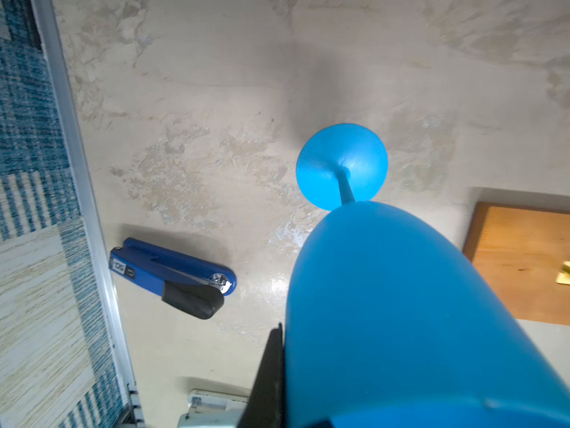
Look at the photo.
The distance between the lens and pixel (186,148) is 28 cm.
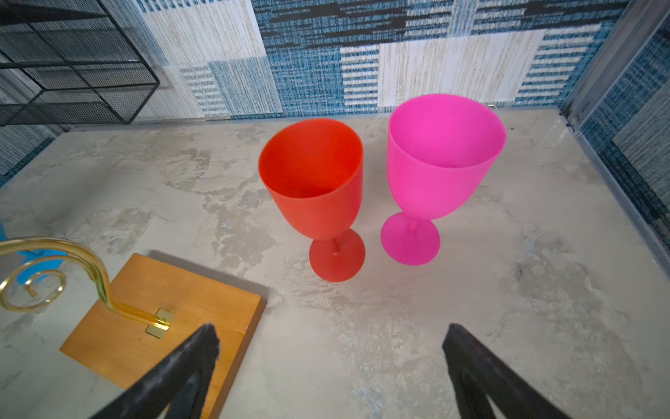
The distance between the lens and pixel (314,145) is 22 cm.
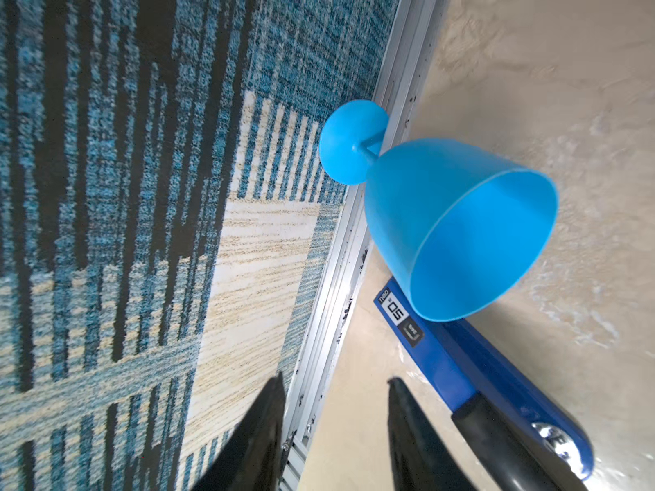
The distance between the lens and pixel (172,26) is 14 cm.
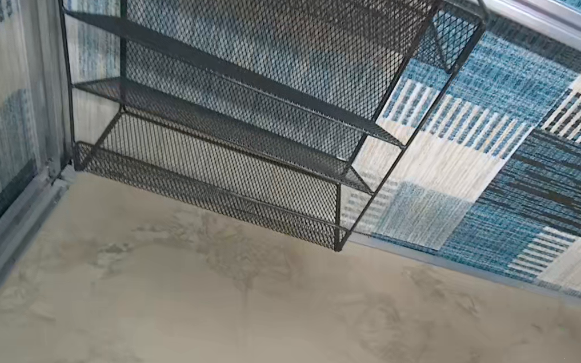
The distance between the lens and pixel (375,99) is 48 cm.
